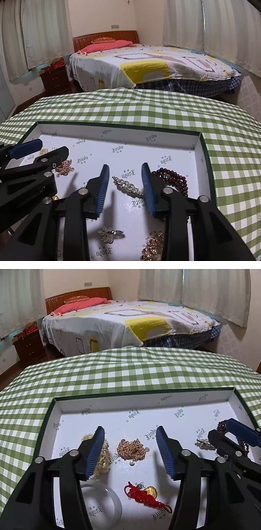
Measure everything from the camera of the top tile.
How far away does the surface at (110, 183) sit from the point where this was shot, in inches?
Maybe 5.8 in.

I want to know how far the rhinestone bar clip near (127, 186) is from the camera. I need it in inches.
Somewhere near 5.6 in.

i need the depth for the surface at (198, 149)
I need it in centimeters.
Close to 16.1 cm.

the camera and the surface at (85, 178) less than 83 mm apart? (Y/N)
N.

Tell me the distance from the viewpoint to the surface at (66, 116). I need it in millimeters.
Approximately 283 mm.

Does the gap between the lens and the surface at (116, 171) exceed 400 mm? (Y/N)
N.

